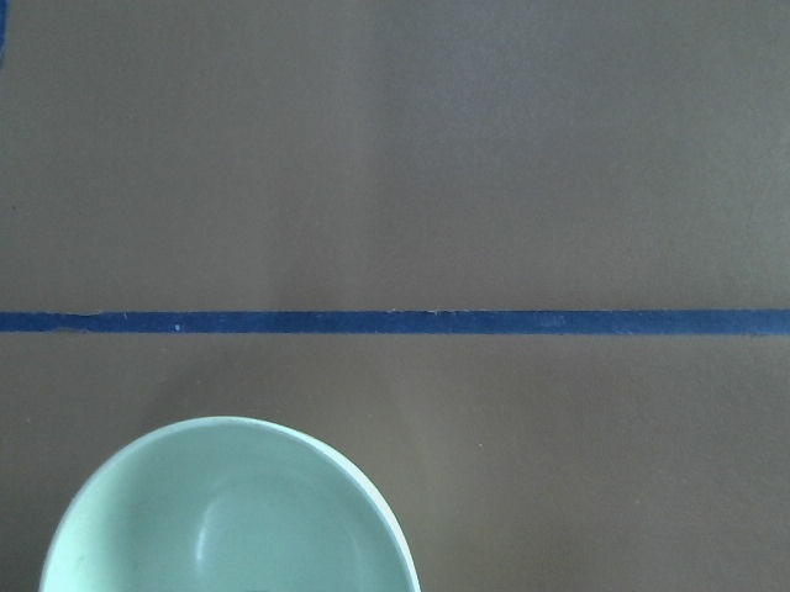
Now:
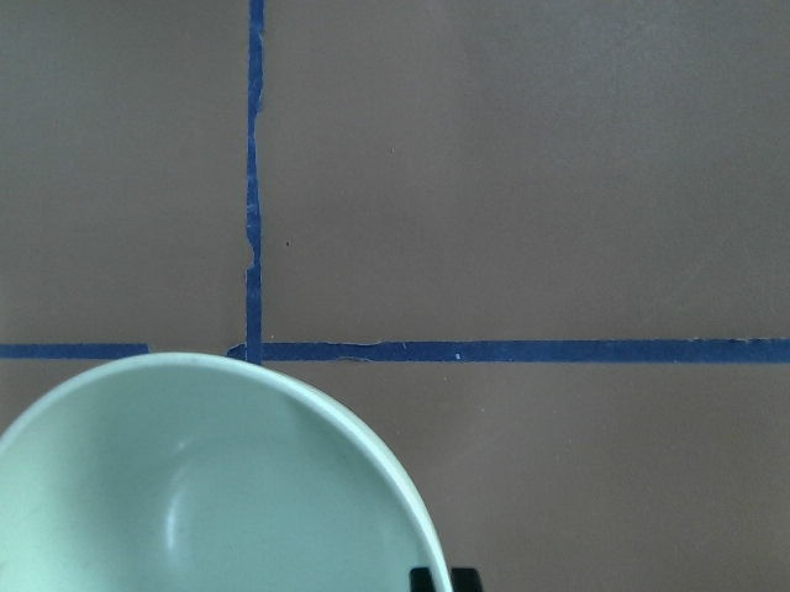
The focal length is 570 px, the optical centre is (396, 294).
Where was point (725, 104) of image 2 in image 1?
[429, 93]
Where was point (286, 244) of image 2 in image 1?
[12, 208]
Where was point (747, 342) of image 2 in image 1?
[437, 314]
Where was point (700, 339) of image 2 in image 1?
[398, 311]
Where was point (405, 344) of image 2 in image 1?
[126, 315]
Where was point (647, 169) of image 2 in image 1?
[361, 149]
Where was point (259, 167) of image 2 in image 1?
out of view
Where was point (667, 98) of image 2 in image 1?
[381, 84]
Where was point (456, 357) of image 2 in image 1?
[175, 328]
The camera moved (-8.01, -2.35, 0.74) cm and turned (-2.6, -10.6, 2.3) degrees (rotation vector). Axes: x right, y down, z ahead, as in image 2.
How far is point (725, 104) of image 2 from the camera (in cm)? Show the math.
Match in image 1: (429, 93)
Lens distortion: small
Without the rotation = (429, 93) rotated by (2.6, 10.6, -2.3) degrees = (530, 54)
Shift in x = 530 - 725 = -195 px
Pixels from centre = 530 - 396 = 134 px
Depth = (focal length * move right - pixels from centre * move ahead) / shift = (570 * (-8.01) - 134 * 0.74) / (-195) = (-4565.7 - 99.16) / (-195) = -4664.86 / (-195) = 23.9 cm
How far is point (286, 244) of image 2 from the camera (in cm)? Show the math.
Match in image 1: (12, 208)
Lens distortion: small
Without the rotation = (12, 208) rotated by (2.6, 10.6, -2.3) degrees = (145, 203)
Shift in x = 145 - 286 = -141 px
Pixels from centre = 145 - 396 = -251 px
Depth = (focal length * move right - pixels from centre * move ahead) / shift = (570 * (-8.01) - (-251) * 0.74) / (-141) = (-4565.7 - (-185.74)) / (-141) = -4379.96 / (-141) = 31.1 cm
